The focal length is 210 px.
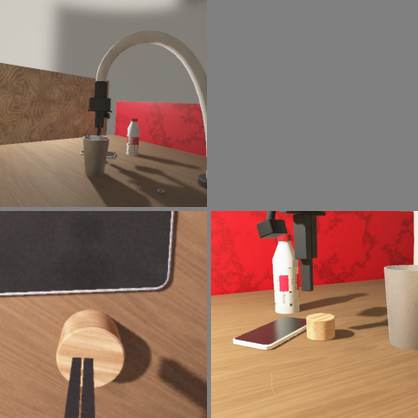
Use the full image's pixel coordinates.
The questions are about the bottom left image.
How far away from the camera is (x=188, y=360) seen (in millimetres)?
195

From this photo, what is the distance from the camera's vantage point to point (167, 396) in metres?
0.207

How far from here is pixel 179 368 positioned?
0.197m

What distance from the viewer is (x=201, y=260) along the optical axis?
6.39 inches

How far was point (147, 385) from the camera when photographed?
0.661 feet

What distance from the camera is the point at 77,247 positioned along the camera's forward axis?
14.3 centimetres
